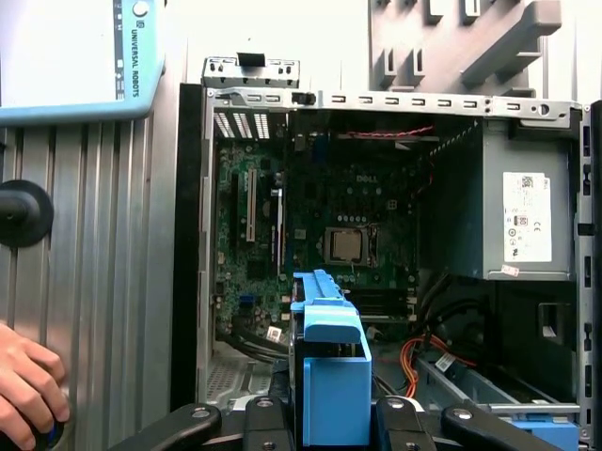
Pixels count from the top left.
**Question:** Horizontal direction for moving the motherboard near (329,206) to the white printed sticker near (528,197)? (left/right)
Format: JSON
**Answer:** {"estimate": "right"}

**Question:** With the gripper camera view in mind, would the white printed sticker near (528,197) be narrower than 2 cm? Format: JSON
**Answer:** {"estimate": false}

